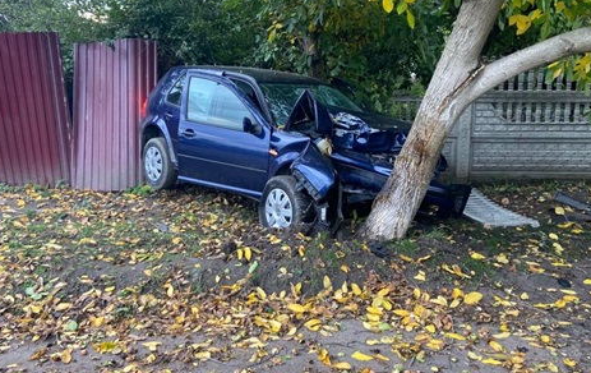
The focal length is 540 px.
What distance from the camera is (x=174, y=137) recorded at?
21.3 feet

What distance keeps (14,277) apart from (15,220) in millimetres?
1682

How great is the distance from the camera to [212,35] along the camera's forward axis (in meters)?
8.04

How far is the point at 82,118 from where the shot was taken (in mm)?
7458

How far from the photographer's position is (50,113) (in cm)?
748

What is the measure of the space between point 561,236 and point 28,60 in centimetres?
683

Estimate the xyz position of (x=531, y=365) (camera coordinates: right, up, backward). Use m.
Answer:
(1.38, -1.04, -3.17)

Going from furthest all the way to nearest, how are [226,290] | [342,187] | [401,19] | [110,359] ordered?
[401,19] → [342,187] → [226,290] → [110,359]

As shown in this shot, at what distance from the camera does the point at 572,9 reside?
14.8 feet

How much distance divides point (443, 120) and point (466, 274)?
4.04 ft

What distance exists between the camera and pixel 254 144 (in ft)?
18.3

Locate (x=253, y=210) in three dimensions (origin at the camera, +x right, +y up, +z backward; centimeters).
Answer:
(-48, -27, -628)

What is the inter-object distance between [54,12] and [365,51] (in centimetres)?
479

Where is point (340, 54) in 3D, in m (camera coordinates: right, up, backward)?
(0.63, 1.86, -7.61)

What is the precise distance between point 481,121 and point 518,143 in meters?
0.65

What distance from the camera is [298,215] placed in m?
4.89

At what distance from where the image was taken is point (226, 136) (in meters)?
5.88

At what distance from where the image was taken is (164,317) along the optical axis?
3.76 m

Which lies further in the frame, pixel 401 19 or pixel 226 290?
pixel 401 19

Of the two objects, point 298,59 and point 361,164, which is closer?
point 361,164

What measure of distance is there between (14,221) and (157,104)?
216 centimetres

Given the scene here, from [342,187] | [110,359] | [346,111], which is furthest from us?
[346,111]

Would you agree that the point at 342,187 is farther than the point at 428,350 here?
Yes
